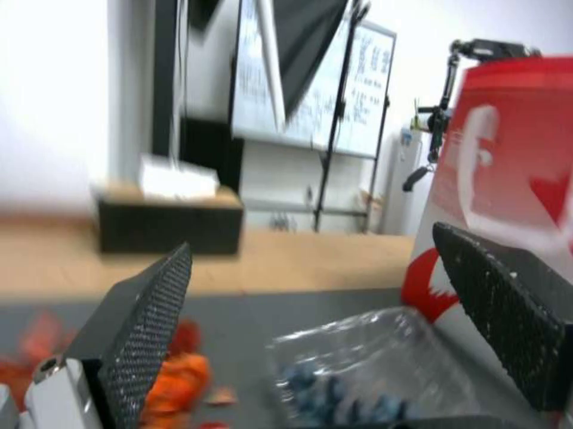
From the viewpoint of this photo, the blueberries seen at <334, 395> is 10.9 inches away.
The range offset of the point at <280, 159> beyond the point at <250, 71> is 19.0 inches.
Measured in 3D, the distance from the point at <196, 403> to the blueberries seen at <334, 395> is 5.1 inches.
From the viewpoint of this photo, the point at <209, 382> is 11.3 inches away.
